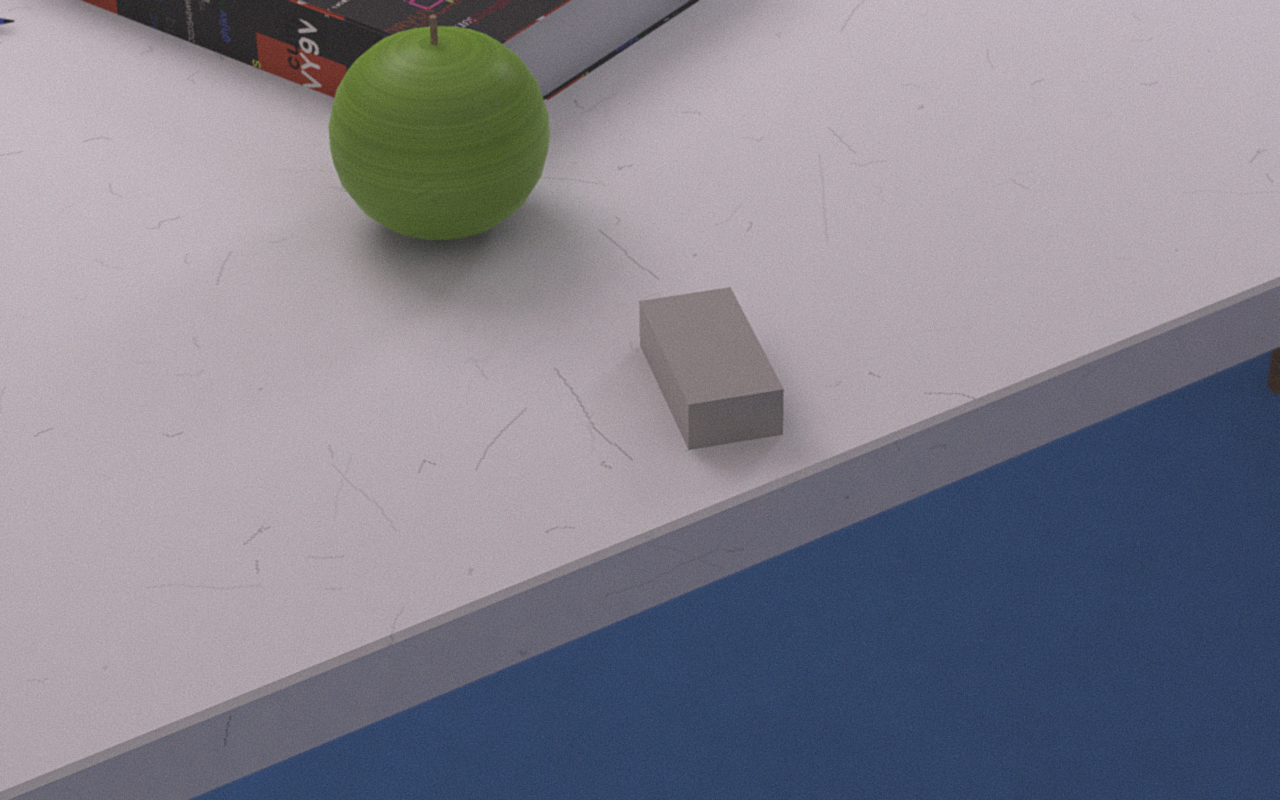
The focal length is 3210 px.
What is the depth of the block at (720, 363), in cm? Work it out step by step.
Real span ≈ 3.5 cm
Edge pixels: (661, 391), (759, 345)
Span in the image = sqrt((759 - 661)^2 + (391 - 345)^2) = 108 px
Distance from the camera = focal length * real span / span in the image = 3210 * 3.5 / 108 = 104.0 cm
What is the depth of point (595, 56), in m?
1.204
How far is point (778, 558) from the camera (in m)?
2.482
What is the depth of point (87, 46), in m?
1.222
